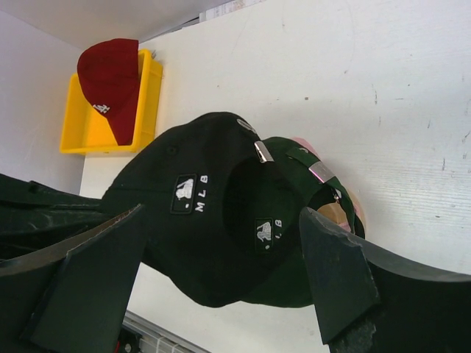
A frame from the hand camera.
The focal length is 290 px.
to reach the dark green strap at (302, 154) do the jaws go right?
(A) No (B) Yes
-> B
I need to line up with the black cap. How far sideways, in cm?
-> 0.2 cm to the left
Is the dark green strap at (302, 154) beyond where the jaws end up after a 20 cm advance along their pointing direction?
(A) Yes (B) No
-> B
The black cap — how far ahead of the fingertips along the approach axis?
(A) 2.7 cm (B) 4.5 cm
-> A
